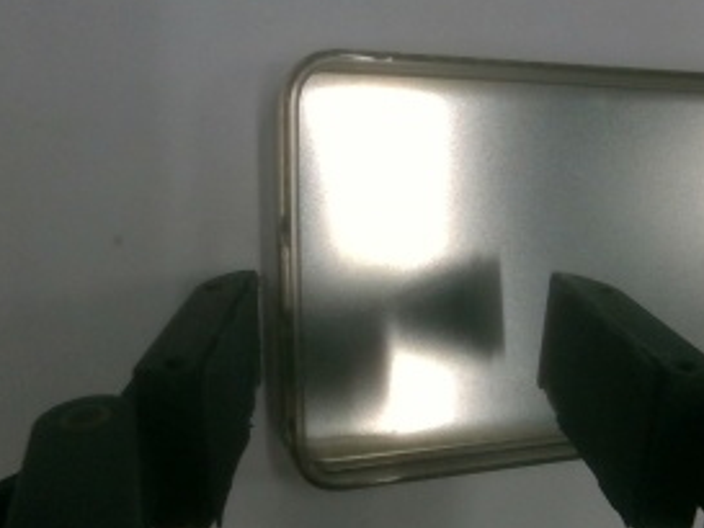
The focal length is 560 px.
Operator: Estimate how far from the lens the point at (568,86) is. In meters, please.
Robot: 0.118 m, roughly.
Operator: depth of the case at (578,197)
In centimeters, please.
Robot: Roughly 12.2 cm from the viewpoint.
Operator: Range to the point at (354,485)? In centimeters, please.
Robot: 11.3 cm.
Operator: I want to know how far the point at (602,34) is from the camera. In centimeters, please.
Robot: The point at (602,34) sits about 11.9 cm away.
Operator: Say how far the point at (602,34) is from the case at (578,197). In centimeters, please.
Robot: They're about 3.4 cm apart.
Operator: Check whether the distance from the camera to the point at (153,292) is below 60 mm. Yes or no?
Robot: No
